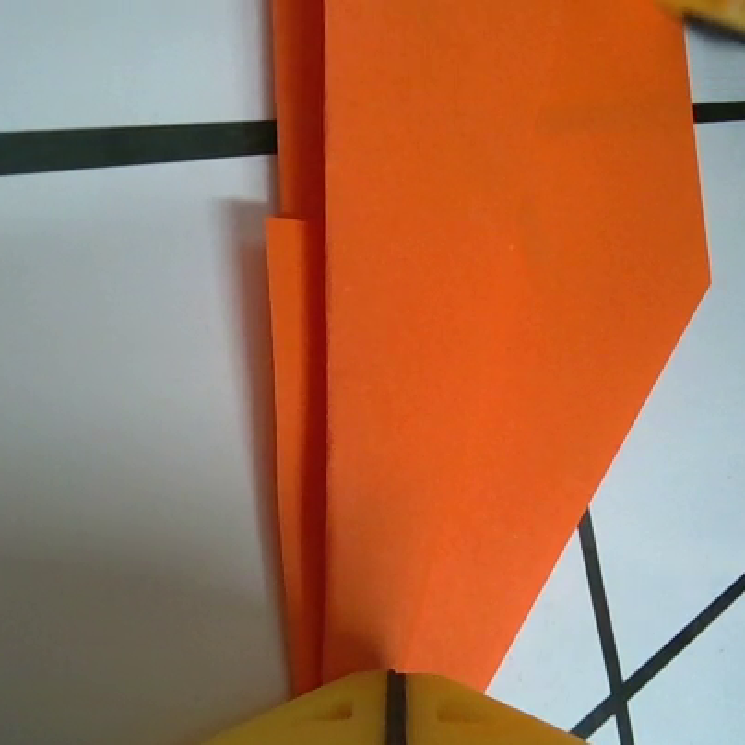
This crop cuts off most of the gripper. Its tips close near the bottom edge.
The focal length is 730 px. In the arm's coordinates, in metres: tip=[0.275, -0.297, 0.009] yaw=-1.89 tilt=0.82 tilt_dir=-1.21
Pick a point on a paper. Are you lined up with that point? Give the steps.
Paper: at (498, 332)
Spot straight below the gripper: (374, 704)
Offset right in the picture ≈ 0.023 m
Offset up in the picture ≈ 0.052 m
Picture right, in the arm's axes = (cos(yaw), sin(yaw)) = (cos(-1.89), sin(-1.89)) = (-0.314, -0.949)
Picture up, in the arm's axes = (-sin(yaw), cos(yaw)) = (0.949, -0.314)
Move = offset right × picture right + offset up × picture up = 0.023 × (-0.314, -0.949) + 0.052 × (0.949, -0.314) = (0.042, -0.038) m
Goal = tip + move = (0.275, -0.297) + (0.042, -0.038) = (0.317, -0.335) m
Length of the move = √(0.042² + (-0.038)²) = 0.057 m
Lined up (within 0.02 m)? 0.057 ≥ 0.02, so no
